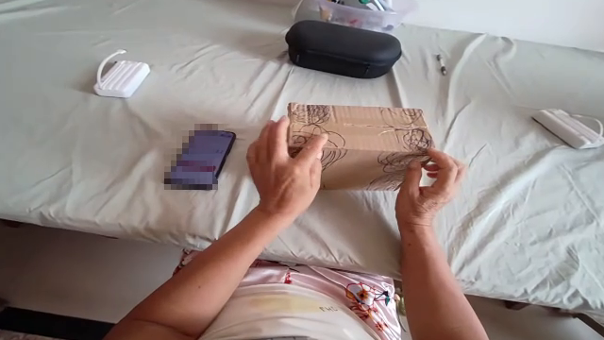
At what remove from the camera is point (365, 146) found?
393mm

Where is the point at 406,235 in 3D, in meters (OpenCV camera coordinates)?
(0.141, 0.118, 0.404)

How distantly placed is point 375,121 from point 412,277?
280mm

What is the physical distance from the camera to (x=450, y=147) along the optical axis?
2.036ft

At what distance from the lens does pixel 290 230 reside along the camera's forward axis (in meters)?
0.43

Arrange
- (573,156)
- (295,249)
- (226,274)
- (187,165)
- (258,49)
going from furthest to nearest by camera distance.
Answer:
(258,49) > (573,156) > (187,165) > (295,249) > (226,274)

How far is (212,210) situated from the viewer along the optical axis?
0.45m

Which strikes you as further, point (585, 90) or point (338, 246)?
point (585, 90)

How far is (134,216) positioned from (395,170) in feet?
1.28

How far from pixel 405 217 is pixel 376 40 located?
0.59 m

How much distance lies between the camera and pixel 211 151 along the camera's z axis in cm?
51.9

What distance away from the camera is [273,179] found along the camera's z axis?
350 millimetres

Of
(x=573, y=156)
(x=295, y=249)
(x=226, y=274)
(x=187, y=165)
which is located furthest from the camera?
(x=573, y=156)

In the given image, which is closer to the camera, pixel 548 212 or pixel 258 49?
pixel 548 212

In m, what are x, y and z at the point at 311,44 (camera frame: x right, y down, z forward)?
(0.020, -0.376, 0.692)

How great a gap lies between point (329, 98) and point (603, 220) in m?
0.60

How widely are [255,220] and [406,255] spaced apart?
213mm

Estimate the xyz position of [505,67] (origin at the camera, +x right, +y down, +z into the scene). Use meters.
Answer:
(0.613, -0.404, 0.932)

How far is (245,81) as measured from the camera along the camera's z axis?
28.53 inches

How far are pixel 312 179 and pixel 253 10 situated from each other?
1.11 metres

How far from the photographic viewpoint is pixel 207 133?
56.0cm

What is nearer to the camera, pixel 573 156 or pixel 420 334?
pixel 420 334

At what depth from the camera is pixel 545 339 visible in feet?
2.79
